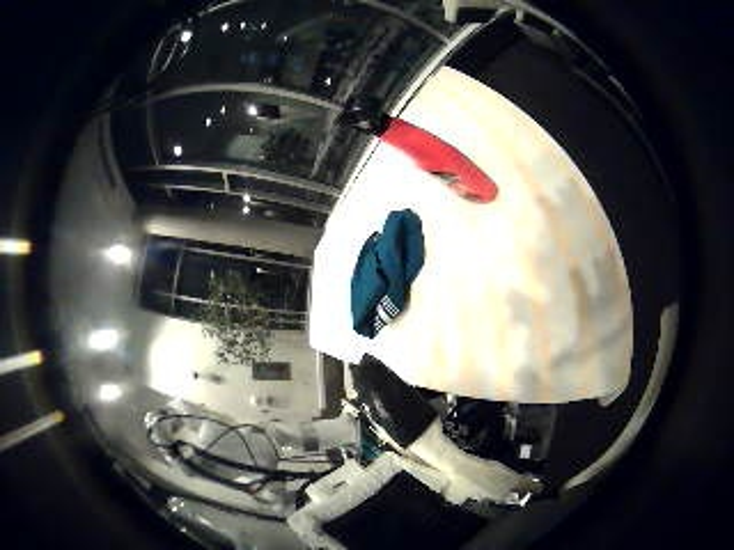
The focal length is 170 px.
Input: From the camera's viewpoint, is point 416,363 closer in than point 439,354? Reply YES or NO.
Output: NO.
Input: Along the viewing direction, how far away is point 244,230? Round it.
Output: 99in.
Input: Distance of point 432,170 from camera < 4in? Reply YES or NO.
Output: NO.
